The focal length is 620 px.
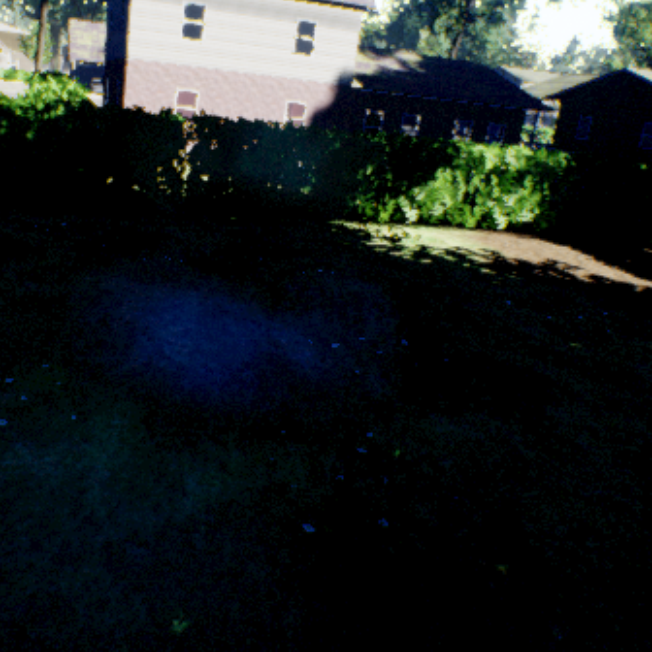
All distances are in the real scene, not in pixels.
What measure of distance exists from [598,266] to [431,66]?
21341 millimetres

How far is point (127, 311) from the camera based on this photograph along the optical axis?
8004mm

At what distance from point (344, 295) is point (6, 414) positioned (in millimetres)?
5758

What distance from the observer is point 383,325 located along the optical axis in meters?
9.08

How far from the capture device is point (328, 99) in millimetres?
27437

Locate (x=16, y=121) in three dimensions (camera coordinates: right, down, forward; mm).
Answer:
(-6419, -4215, 11739)

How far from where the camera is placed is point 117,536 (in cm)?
434

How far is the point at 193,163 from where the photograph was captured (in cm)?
1468

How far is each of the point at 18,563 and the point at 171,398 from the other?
93.3 inches

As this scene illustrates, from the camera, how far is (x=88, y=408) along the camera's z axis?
5.72 metres

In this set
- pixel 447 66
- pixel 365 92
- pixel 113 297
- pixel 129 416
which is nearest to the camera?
pixel 129 416

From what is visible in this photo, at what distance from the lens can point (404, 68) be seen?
30.6 m

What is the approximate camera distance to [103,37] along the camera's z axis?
6401 cm

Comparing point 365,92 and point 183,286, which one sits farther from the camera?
point 365,92

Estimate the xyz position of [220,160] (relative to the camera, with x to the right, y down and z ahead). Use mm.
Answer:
(-2419, -3774, 13560)

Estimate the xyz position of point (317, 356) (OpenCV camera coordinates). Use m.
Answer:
(-0.14, 0.33, 7.70)

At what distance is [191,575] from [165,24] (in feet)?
79.4

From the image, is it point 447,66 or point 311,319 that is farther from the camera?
point 447,66

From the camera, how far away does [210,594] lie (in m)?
4.07

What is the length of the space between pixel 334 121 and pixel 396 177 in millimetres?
13803

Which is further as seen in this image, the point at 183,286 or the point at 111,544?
the point at 183,286

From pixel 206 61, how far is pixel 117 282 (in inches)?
741

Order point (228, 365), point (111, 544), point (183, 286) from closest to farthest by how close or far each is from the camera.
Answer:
point (111, 544)
point (228, 365)
point (183, 286)
